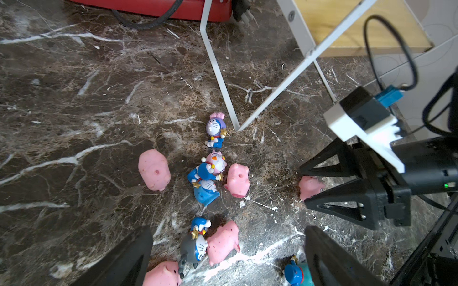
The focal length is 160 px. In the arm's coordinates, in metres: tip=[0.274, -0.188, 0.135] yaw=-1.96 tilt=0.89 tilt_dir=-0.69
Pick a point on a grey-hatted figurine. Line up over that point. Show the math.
Grey-hatted figurine: pixel (194, 248)
Spot straight below the gripper: (195, 220)
Offset right in the image ≈ -0.002 m
Offset up in the image ≈ -0.025 m
Image right, in the arm's axes = (cos(yaw), sin(yaw)) = (cos(-1.96), sin(-1.96)) = (-0.379, -0.925)
Image up, in the arm's axes = (-sin(yaw), cos(yaw)) = (0.925, -0.379)
Move = offset right · image right + offset up · image up = -0.002 · (-0.379, -0.925) + (-0.025) · (0.925, -0.379) = (-0.022, 0.011) m
New position = tip + move = (0.274, -0.188) + (-0.022, 0.011) = (0.252, -0.177) m
Distance to move = √((-0.022)² + 0.011²) = 0.025 m
Already lined up (within 0.02 m)? 0.025 ≥ 0.02, so no
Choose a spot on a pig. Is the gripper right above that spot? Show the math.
Pig: pixel (223, 242)
Spot straight below the gripper: (195, 220)
Offset right in the image ≈ 0.032 m
Offset up in the image ≈ -0.022 m
Image right, in the arm's axes = (cos(yaw), sin(yaw)) = (cos(-1.96), sin(-1.96)) = (-0.379, -0.925)
Image up, in the arm's axes = (-sin(yaw), cos(yaw)) = (0.925, -0.379)
Move = offset right · image right + offset up · image up = 0.032 · (-0.379, -0.925) + (-0.022) · (0.925, -0.379) = (-0.032, -0.021) m
New position = tip + move = (0.274, -0.188) + (-0.032, -0.021) = (0.242, -0.209) m
Distance to move = √((-0.032)² + (-0.021)²) = 0.038 m
Lined up (within 0.02 m)? 0.038 ≥ 0.02, so no
